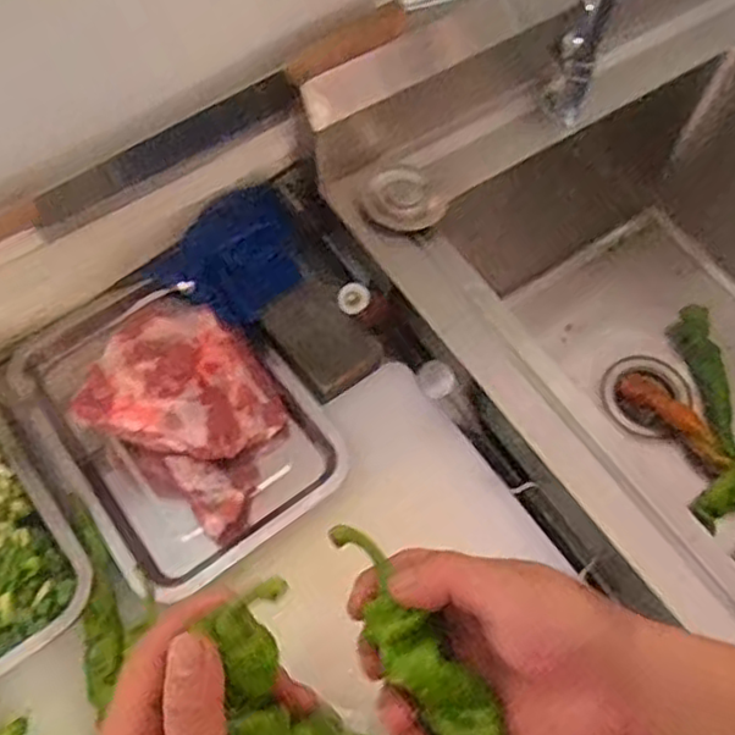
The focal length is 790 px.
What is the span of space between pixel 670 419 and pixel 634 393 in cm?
5.3

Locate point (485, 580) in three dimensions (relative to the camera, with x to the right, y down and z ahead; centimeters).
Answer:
(5.5, 10.0, 37.0)

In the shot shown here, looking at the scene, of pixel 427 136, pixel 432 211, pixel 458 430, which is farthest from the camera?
pixel 427 136

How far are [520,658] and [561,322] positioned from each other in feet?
2.556

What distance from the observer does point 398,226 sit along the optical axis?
76.1 centimetres

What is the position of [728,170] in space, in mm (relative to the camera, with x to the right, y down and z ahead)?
(476, -260, 1037)

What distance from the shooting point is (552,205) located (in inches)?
37.01

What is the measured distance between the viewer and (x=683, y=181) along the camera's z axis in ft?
3.643

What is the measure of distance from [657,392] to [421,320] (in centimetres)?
40.7

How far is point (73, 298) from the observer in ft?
2.523

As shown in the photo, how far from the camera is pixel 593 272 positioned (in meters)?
1.080

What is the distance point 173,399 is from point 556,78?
0.528 metres

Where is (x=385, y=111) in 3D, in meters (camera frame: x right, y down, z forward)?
(0.024, -0.351, 1.080)

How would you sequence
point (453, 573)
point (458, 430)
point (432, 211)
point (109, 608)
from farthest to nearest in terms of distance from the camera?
point (432, 211) > point (458, 430) > point (109, 608) > point (453, 573)

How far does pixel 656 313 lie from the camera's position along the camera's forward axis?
1.062 meters

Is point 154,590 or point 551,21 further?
point 551,21

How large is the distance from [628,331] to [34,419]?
755 mm

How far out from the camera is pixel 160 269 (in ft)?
2.595

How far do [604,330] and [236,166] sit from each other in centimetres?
56.7

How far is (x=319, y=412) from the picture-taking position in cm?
70.7

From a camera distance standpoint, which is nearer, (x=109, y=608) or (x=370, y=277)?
(x=109, y=608)

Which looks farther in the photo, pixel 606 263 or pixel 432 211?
pixel 606 263

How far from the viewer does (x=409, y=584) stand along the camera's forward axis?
0.380 meters
